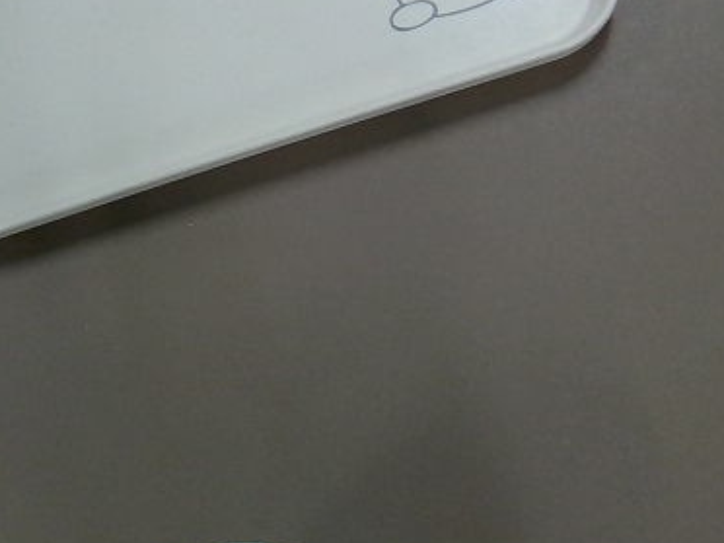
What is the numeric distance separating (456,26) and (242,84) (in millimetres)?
89

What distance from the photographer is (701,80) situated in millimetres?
336

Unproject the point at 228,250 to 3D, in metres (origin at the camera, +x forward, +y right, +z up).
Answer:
(0.343, -0.051, 0.008)

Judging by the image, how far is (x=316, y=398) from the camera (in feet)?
1.062

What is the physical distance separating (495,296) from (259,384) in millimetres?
91

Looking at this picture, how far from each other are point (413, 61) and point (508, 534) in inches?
7.04

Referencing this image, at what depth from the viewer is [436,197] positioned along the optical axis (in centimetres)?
33.8

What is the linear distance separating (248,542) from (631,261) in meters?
0.166

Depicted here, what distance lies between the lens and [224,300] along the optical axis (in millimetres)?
338

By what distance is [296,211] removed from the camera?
344 millimetres

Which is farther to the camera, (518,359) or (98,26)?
(98,26)

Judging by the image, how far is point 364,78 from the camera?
13.90 inches

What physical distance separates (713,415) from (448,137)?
135mm

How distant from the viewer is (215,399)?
12.93 inches

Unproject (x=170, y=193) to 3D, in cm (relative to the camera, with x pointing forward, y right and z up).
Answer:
(35.3, -7.6, 3.1)

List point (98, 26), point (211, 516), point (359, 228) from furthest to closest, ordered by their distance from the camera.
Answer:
point (98, 26) → point (359, 228) → point (211, 516)

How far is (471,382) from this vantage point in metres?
0.318

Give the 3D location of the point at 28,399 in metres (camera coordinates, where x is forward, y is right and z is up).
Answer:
(0.338, -0.125, -0.048)

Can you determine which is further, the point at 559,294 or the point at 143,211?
the point at 143,211

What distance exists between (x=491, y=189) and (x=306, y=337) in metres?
0.088

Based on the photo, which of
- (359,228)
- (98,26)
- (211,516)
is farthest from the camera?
(98,26)

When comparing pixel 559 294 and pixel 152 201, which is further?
pixel 152 201

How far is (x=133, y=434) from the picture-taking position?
32.9 cm
